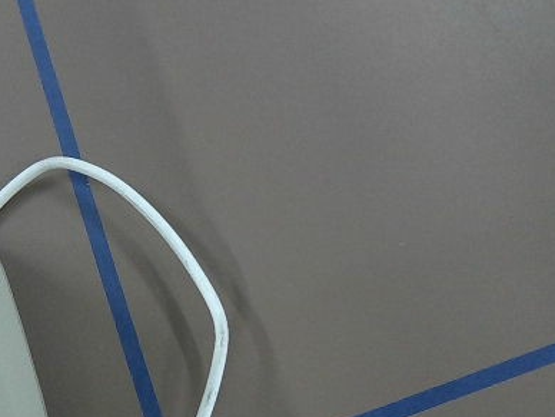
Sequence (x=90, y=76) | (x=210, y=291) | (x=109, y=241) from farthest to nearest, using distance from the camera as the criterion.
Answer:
(x=90, y=76) > (x=109, y=241) > (x=210, y=291)

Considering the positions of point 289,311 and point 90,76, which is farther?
point 90,76

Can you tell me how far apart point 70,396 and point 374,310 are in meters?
0.18

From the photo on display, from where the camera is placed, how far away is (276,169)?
16.20 inches

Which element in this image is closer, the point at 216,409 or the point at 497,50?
the point at 216,409

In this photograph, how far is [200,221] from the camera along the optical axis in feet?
1.31

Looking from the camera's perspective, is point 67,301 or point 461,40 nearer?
point 67,301

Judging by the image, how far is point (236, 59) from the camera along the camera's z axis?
430 mm

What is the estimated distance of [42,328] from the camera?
1.229 ft

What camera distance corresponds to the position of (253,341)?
38.2 cm

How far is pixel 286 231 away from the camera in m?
0.40

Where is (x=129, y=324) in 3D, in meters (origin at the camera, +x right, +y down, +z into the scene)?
(-0.086, 0.067, 0.379)

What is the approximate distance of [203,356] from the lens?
378 mm

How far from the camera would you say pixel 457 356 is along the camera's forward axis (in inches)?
15.29

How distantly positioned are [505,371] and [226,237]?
0.587 ft

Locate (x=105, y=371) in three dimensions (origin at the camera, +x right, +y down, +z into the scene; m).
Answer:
(-0.099, 0.093, 0.370)

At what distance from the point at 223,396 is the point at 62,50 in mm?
240

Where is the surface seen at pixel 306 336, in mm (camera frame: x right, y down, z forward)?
(17, 74, 385)

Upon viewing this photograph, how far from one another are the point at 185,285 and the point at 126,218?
0.06m

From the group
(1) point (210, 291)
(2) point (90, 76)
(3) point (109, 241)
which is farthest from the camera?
(2) point (90, 76)

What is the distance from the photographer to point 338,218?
40.6cm

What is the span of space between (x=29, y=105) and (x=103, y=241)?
0.10 m

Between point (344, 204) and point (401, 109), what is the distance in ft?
0.24
